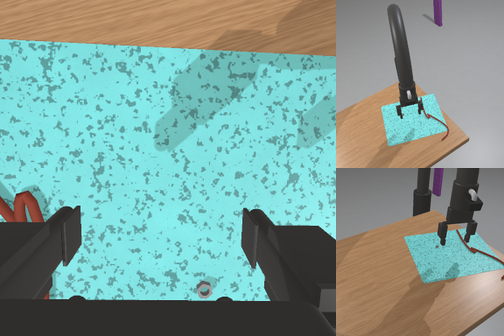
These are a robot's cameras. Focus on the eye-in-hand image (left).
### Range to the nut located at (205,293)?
8.6 in

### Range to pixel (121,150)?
8.1 in

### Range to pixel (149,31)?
7.8 in

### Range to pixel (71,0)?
7.6 in

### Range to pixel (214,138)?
8.1 in

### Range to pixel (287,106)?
8.1 in

